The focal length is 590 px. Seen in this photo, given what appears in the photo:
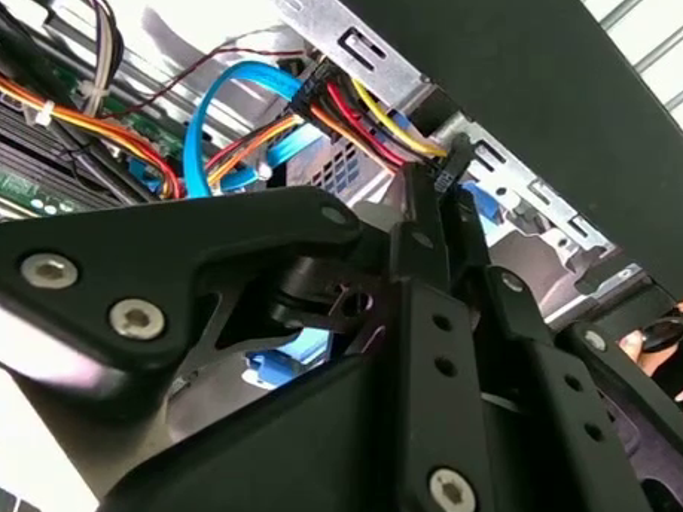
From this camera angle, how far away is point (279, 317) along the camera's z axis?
11.4 cm

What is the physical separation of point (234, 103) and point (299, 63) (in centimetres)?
5.0

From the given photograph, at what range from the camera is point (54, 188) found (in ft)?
1.092

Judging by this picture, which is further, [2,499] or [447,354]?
[2,499]

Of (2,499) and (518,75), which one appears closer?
(518,75)

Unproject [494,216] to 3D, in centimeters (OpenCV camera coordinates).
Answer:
(5.0, -1.3, 18.8)

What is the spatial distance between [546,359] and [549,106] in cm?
7.5

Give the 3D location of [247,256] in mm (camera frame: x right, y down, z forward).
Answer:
(-15, 0, 96)

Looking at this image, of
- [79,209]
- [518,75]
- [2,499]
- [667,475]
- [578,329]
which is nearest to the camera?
[667,475]

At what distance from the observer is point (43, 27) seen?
0.286 meters

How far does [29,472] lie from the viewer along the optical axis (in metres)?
0.076

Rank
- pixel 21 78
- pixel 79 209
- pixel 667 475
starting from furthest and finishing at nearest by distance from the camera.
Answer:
pixel 79 209, pixel 21 78, pixel 667 475

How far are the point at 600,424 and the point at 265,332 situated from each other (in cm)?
6.2

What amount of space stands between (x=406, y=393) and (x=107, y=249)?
44 mm

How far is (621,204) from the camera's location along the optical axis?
0.169 m

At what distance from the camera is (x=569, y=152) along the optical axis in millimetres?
154

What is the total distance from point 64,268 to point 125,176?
205mm

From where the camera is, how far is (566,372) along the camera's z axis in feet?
0.310

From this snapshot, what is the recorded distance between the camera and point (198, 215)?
0.308ft

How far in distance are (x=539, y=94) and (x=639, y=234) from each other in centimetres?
6.6

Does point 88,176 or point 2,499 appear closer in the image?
point 88,176

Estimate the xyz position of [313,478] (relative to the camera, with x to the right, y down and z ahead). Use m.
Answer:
(-0.003, 0.025, 0.068)

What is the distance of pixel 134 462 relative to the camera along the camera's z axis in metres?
0.071
